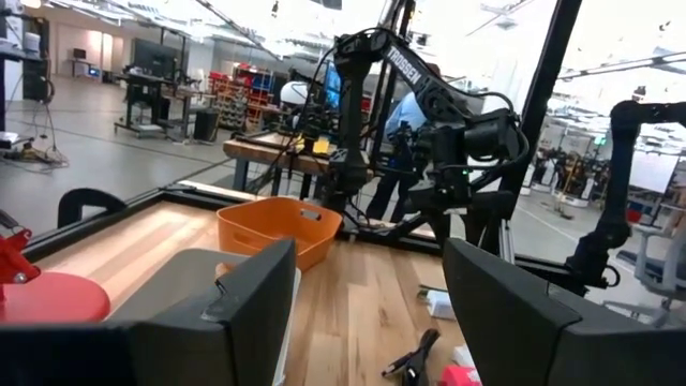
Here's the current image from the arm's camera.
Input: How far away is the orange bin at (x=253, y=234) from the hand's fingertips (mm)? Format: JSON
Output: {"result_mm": 407}
